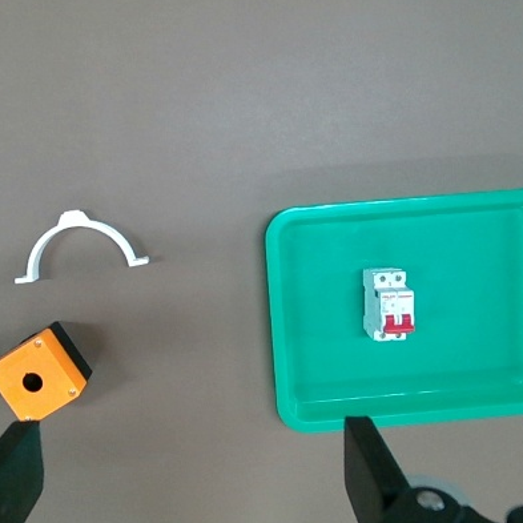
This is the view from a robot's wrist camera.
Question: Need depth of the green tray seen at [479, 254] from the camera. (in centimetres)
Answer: Estimated at 59.9 cm.

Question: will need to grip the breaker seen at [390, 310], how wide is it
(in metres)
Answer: My estimate is 0.052 m.

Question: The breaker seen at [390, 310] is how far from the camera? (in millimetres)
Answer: The camera is 539 mm from the breaker seen at [390, 310].

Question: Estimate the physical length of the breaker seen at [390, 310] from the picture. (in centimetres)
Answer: Estimated 7.6 cm.

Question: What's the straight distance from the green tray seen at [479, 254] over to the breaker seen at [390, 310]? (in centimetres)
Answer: I'd say 14.9 cm.

